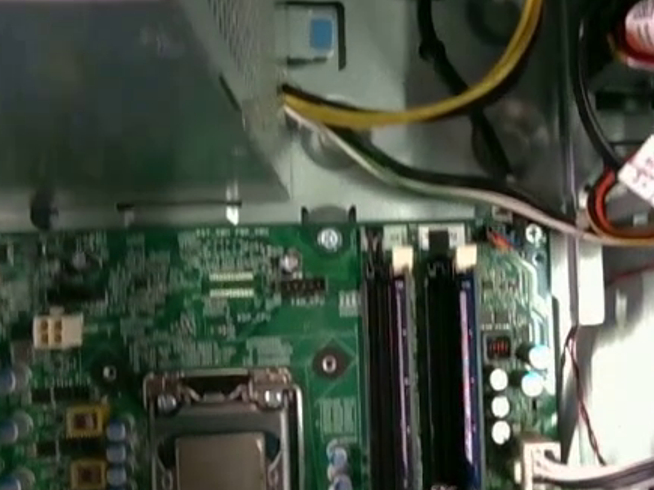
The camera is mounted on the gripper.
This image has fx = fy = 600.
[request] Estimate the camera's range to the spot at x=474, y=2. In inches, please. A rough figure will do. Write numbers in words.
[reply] nine inches
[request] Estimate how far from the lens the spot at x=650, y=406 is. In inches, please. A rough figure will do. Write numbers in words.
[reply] nine inches
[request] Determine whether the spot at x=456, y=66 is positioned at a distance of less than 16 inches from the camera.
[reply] yes
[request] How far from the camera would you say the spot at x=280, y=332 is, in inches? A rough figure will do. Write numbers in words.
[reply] eight inches
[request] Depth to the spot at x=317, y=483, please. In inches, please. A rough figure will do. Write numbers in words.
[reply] eight inches
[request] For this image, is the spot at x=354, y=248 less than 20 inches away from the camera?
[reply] yes
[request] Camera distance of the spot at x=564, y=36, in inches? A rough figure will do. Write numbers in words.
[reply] nine inches
